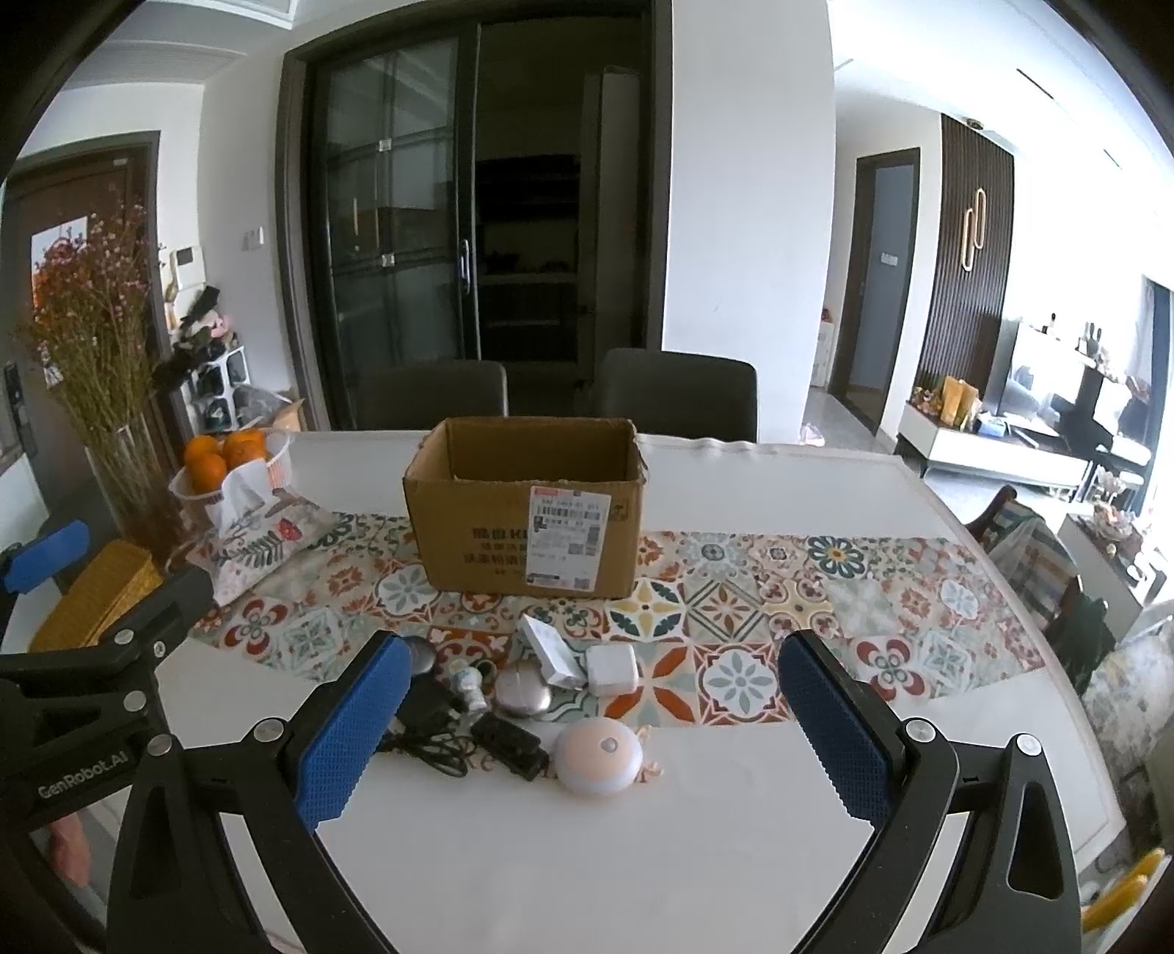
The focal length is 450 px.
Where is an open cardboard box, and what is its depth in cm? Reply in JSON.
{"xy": [524, 518], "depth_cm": 44.0}
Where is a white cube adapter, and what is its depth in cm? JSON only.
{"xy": [613, 668], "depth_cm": 39.1}
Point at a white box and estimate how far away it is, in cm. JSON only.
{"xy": [550, 650], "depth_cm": 39.5}
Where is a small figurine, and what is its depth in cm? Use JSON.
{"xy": [469, 687], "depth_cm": 36.6}
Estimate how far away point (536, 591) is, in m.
0.49
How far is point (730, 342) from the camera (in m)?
1.55
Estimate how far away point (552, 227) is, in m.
1.88
